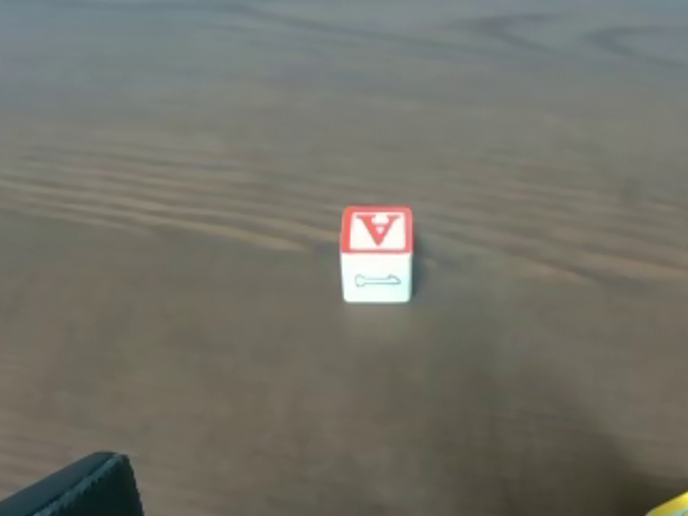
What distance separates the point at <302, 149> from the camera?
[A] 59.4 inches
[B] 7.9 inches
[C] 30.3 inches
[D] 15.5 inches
[D]
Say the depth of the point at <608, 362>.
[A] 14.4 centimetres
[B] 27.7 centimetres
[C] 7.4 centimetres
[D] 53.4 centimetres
[B]
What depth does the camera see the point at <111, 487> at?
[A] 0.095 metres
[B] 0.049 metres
[A]
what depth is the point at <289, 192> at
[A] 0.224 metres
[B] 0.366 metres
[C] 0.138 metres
[B]
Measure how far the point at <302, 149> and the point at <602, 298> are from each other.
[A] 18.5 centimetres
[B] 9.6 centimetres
[A]
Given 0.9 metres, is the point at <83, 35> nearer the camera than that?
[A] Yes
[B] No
[A]
